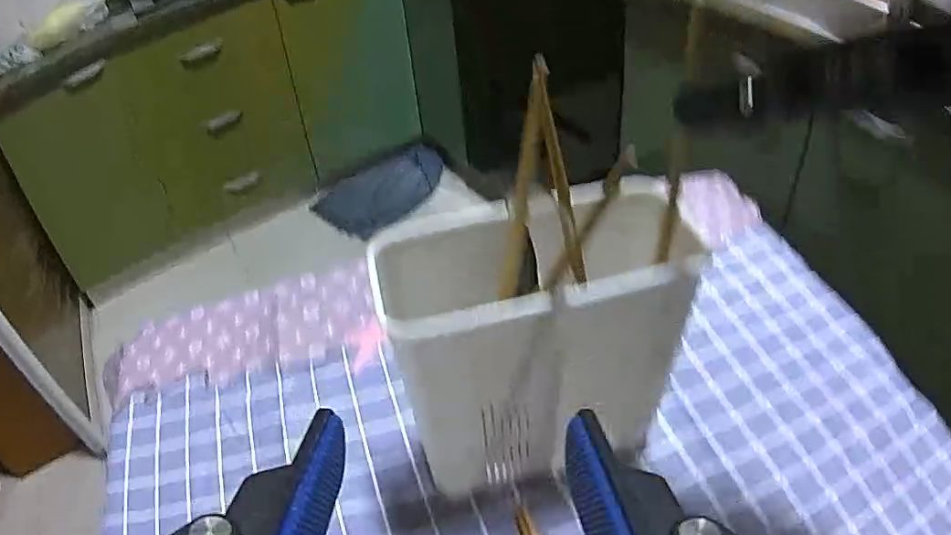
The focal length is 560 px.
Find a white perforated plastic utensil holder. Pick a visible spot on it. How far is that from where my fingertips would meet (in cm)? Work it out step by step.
Where the fingertips would meet: at (452, 434), depth ≈ 13.1 cm
White perforated plastic utensil holder: at (497, 377), depth ≈ 24.3 cm
Forward = object depth - fingertip depth = 24.3 - 13.1 = 11.2 cm
Right of the fingertips ≈ 1.9 cm
Down from the fingertips ≈ 0.4 cm
Total distance = √(forward² + right² + down²) = √(11.2² + 1.9² + 0.4²) = 11.4 cm
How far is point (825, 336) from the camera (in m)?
0.37
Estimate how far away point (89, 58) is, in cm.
117.7
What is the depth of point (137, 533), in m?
0.31
